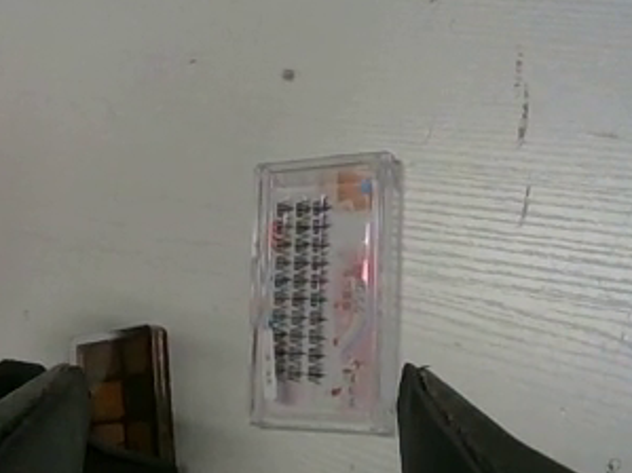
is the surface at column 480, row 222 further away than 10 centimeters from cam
yep

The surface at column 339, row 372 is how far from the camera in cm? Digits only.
35.4

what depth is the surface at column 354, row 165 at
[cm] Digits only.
36.9

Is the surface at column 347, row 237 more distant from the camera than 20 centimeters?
yep

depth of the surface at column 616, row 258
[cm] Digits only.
31.8

